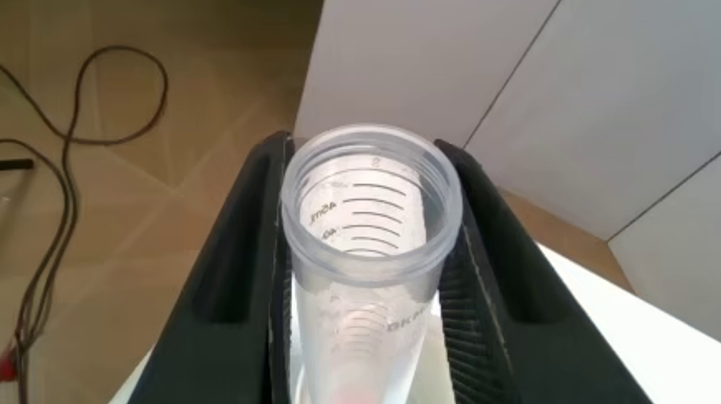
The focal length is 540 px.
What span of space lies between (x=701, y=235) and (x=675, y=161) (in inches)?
6.04

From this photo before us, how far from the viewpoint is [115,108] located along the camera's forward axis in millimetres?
1211

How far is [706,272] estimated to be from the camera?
1.11 m

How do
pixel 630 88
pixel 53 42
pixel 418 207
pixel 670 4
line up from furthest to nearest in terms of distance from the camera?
pixel 53 42 → pixel 630 88 → pixel 670 4 → pixel 418 207

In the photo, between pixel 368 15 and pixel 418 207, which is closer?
pixel 418 207

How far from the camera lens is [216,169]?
1.19m

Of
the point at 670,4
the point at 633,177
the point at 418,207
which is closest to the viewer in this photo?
the point at 418,207

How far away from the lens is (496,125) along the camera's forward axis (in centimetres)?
120.2

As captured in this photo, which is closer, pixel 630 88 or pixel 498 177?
pixel 630 88

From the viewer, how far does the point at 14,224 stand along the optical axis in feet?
3.31

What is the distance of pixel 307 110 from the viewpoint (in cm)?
119.4

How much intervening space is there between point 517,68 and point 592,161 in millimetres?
268

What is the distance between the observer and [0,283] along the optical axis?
94.6cm

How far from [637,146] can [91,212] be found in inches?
43.57

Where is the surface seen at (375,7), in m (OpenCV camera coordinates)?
(0.026, -0.353, 0.961)

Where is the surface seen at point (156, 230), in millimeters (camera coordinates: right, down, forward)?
(-424, 60, 1081)

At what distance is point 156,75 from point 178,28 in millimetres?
183

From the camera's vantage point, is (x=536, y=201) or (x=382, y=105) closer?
(x=382, y=105)

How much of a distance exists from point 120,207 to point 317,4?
865mm

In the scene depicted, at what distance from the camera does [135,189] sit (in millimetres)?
1115

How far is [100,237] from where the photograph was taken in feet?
3.42

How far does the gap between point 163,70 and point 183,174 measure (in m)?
0.33

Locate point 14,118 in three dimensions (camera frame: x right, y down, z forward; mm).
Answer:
(-786, -189, 1131)
